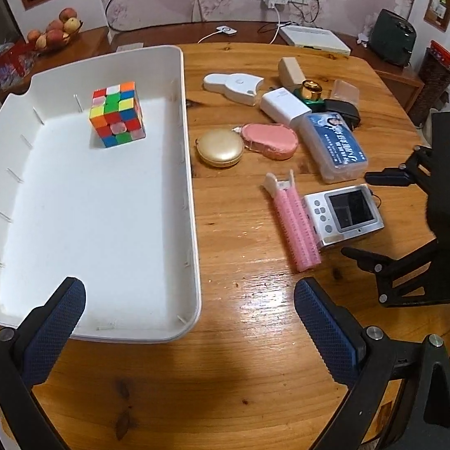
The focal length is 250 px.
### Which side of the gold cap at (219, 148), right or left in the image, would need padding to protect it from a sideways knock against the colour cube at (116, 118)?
left

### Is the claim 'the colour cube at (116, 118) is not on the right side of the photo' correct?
yes

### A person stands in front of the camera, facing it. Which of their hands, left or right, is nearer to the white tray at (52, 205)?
right

